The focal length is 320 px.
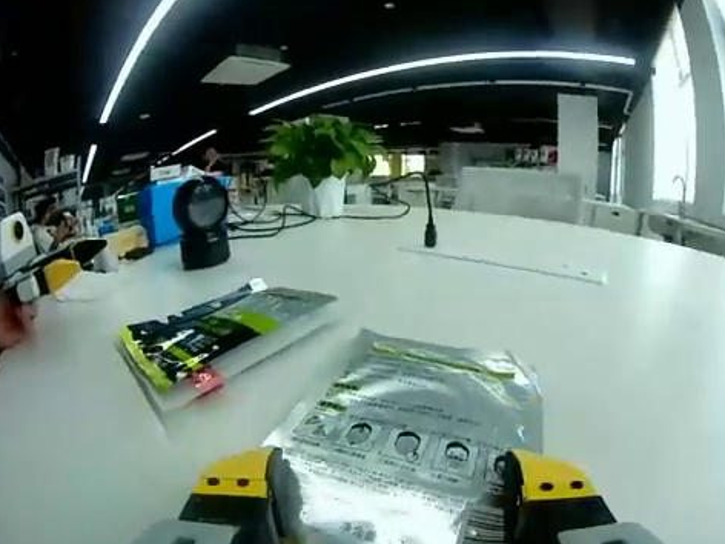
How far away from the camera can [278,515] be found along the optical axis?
0.079m

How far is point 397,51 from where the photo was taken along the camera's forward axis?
3438 millimetres

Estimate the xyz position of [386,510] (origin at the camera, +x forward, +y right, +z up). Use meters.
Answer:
(0.093, 0.006, -0.084)

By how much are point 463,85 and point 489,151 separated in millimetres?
1381

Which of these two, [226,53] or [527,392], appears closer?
[527,392]

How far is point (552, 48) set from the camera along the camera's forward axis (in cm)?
259.7

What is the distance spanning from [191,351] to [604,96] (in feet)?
19.052

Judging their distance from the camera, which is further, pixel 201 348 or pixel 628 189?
pixel 628 189

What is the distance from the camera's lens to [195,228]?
0.430 metres

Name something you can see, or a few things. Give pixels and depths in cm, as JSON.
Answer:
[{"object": "green-and-black pack", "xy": [214, 337], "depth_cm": 20.0}, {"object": "silver foil sheet pack", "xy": [412, 451], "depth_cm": 12.1}, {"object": "white table", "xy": [665, 381], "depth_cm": 13.1}, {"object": "thin microphone", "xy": [429, 229], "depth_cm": 47.3}, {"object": "black barcode scanner", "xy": [205, 220], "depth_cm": 43.7}, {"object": "potted plant", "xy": [312, 168], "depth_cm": 87.4}]

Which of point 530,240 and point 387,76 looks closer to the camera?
point 530,240

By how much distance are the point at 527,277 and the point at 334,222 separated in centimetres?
55.8

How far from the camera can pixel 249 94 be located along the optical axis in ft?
14.615

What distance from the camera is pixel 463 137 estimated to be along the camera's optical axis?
5355 millimetres

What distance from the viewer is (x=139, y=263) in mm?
543

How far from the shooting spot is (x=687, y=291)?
10.53 inches

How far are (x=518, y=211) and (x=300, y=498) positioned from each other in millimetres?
1065

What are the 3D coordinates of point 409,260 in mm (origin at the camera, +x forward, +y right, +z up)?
(426, 61, 15)
